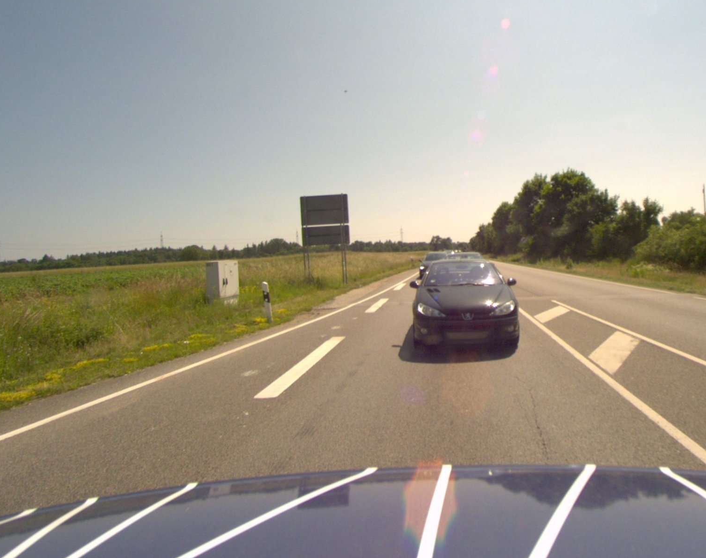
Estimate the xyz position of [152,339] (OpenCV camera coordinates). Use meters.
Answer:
(-3.93, 1.20, 10.06)

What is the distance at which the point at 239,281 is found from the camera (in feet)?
58.0

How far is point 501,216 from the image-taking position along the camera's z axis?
71078 millimetres

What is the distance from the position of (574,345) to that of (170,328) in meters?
8.71

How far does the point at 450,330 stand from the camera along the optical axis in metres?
6.00

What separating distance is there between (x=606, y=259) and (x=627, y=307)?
70.7 feet

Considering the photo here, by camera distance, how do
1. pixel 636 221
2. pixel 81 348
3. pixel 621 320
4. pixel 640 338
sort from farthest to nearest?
pixel 636 221, pixel 81 348, pixel 621 320, pixel 640 338

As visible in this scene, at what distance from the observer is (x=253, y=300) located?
14.7 meters

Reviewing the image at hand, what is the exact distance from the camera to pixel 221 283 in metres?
13.6

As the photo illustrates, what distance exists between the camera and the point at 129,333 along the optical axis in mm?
11228

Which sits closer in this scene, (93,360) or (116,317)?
(93,360)

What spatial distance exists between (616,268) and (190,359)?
25.3 m

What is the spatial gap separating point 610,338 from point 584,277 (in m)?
15.4

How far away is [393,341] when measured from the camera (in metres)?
8.08

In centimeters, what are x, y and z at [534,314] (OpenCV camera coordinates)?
(446, 89, 972)

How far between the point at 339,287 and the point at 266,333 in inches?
359

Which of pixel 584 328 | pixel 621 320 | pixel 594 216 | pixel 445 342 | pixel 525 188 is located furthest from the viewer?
pixel 525 188

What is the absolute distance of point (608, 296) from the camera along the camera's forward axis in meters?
12.3

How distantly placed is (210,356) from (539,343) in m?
5.70

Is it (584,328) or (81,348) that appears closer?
(584,328)

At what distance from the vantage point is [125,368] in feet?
25.1

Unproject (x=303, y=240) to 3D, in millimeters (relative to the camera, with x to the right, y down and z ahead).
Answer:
(-2063, -1907, 21293)

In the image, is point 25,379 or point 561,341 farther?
point 25,379
